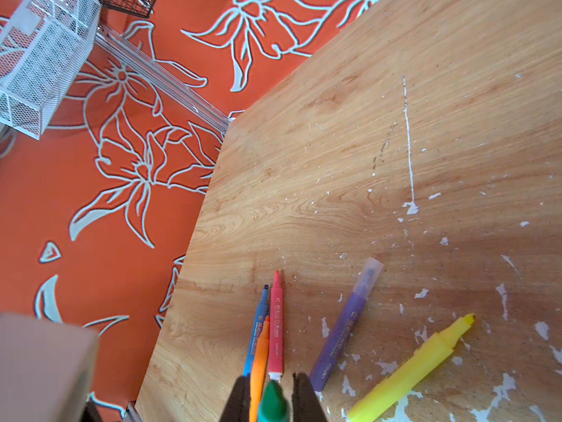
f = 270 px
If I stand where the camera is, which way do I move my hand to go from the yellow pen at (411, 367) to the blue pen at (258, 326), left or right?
left

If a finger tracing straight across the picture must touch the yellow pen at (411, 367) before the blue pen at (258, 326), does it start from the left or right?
right

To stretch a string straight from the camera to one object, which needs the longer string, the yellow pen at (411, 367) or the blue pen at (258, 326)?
the blue pen

